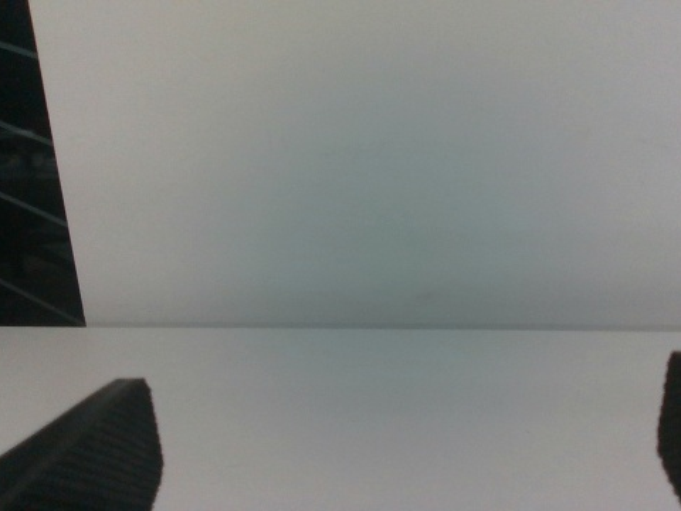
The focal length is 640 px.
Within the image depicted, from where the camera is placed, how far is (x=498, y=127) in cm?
58.0

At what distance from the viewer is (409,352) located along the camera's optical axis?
22.18 inches

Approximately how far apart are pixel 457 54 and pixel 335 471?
1.188 ft

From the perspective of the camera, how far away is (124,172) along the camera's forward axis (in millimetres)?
616

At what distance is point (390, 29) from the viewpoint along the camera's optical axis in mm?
555

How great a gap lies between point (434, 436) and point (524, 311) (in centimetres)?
23.9

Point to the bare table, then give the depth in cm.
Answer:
[410,398], 50.0 cm

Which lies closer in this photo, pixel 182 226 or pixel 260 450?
pixel 260 450

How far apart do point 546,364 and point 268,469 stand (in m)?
0.253

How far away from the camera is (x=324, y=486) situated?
16.14 inches

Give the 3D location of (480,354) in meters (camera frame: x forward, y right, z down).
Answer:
(0.557, 0.123, 0.087)

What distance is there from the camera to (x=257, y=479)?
0.420m

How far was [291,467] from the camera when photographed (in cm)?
42.7

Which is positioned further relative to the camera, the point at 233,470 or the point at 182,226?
the point at 182,226

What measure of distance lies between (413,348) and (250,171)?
223mm

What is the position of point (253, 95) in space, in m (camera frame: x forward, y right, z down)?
(0.582, -0.077, -0.143)

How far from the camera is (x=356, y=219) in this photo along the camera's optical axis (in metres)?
0.620

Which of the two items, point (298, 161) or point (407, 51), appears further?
point (298, 161)
